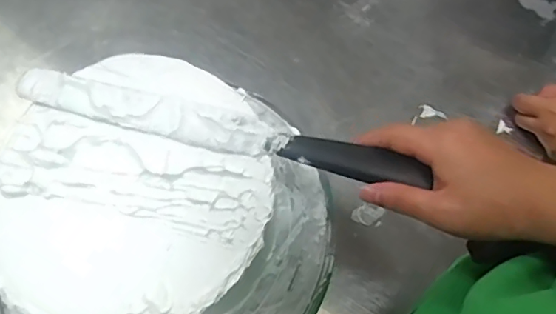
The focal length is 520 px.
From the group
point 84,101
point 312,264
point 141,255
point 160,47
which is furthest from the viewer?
point 160,47

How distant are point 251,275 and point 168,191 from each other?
0.380 feet

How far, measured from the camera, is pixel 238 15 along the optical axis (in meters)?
0.697

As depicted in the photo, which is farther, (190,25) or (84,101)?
(190,25)

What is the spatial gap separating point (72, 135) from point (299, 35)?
0.377m

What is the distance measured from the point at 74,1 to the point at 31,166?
1.369 feet

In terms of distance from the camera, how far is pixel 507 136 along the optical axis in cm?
60.7

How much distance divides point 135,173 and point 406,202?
0.184 meters

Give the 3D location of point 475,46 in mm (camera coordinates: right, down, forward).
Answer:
(251, -140, 654)

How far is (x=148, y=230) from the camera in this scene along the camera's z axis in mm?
346

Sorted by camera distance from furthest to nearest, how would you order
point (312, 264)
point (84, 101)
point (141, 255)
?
1. point (312, 264)
2. point (84, 101)
3. point (141, 255)

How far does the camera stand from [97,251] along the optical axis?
342mm

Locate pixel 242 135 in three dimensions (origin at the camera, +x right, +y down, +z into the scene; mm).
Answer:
(-25, -15, 362)

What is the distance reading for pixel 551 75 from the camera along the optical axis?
0.633 m

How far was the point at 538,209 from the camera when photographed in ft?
0.997

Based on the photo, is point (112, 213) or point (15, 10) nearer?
point (112, 213)

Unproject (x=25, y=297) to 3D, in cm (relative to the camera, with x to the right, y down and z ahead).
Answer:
(-16.3, 9.0, 33.3)

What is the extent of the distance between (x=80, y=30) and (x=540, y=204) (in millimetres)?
602

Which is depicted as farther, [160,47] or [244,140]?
[160,47]

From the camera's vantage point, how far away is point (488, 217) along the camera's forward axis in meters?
0.308

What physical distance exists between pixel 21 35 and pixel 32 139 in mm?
391

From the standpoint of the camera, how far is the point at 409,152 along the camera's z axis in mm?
336

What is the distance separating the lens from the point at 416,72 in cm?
64.3
